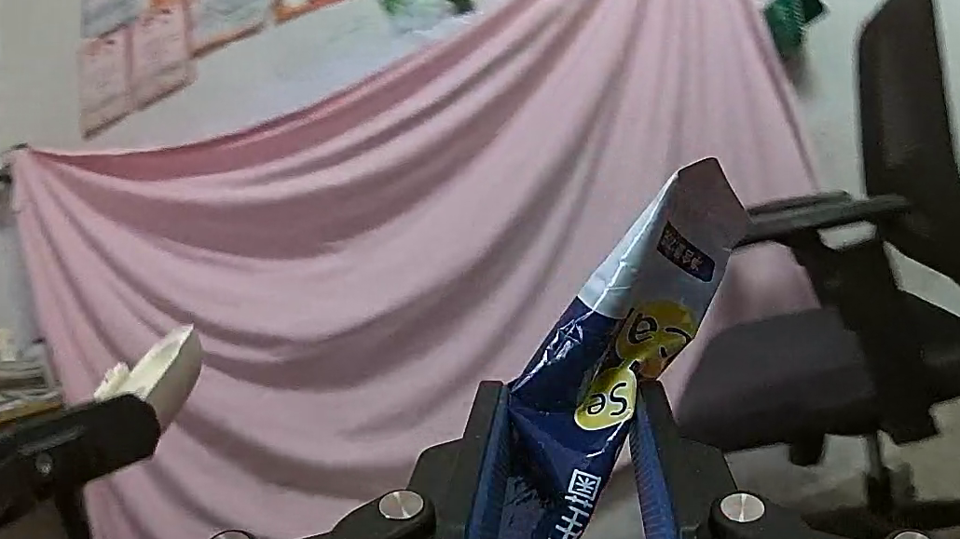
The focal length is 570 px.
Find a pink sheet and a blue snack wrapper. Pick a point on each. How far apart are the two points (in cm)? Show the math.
Pink sheet: pixel (378, 251), depth ≈ 110.7 cm
Blue snack wrapper: pixel (555, 444), depth ≈ 10.4 cm
Gap across the image ≈ 36.6 cm
Depth gap = 110.7 - 10.4 = 100.3 cm
Straight-line distance = √(gap across the image² + depth gap²) = √(36.6² + 100.3²) = 106.8 cm
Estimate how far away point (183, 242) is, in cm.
106.7
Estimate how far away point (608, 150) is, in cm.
115.1
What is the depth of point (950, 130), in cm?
50.0
